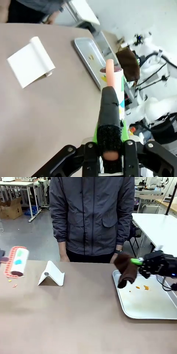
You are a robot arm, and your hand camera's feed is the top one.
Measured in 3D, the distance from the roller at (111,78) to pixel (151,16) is 4.058 m.
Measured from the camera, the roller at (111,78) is 0.172 m away.
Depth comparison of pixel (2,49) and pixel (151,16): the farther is pixel (151,16).
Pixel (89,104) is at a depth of 0.615 m.
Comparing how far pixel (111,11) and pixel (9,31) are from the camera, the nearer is pixel (9,31).
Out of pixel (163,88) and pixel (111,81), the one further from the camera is pixel (163,88).
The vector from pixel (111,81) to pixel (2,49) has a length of 0.352 m.
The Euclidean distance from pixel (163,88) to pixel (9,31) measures 3.915 m.
